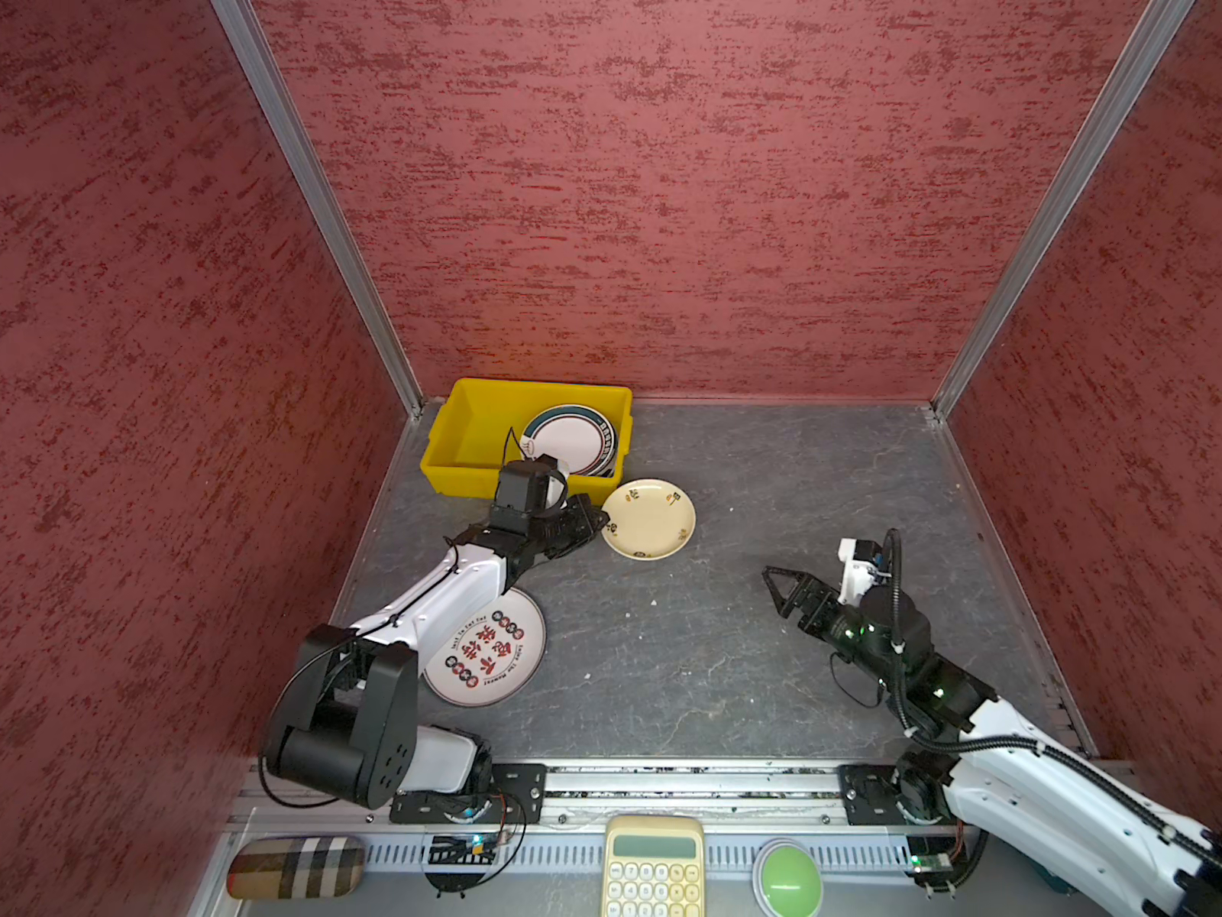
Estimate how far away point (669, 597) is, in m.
0.950
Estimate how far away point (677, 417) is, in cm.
122.9
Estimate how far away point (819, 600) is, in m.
0.703
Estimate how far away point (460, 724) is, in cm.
81.7
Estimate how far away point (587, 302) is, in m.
1.081
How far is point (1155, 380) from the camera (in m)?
0.754
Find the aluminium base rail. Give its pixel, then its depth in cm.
(734, 809), 74.2 cm
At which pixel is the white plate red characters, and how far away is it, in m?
(498, 659), 0.868 m
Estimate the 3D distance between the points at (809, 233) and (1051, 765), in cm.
81.9
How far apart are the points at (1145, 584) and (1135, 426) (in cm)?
22.1
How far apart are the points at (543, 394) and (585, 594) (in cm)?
44.5
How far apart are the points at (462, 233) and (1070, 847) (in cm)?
115.2
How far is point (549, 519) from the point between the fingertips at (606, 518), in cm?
14.6
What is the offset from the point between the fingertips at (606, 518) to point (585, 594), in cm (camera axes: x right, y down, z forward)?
-4.1, 13.8, 6.0
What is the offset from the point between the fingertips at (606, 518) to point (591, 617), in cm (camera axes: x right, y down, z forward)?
-2.7, 16.8, 3.2
